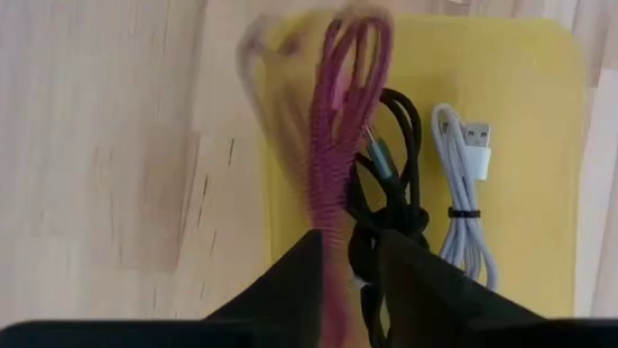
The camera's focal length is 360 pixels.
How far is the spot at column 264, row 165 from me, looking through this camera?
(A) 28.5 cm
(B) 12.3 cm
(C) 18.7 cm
C
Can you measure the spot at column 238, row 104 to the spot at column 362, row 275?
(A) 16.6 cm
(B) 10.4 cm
B
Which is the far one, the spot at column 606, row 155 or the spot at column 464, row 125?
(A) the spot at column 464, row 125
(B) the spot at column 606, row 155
B
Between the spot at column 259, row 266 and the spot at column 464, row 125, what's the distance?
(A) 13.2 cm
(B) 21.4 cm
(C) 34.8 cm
A
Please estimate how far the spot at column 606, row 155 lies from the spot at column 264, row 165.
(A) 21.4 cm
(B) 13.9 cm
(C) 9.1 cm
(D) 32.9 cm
A
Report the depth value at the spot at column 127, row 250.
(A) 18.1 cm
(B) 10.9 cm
A
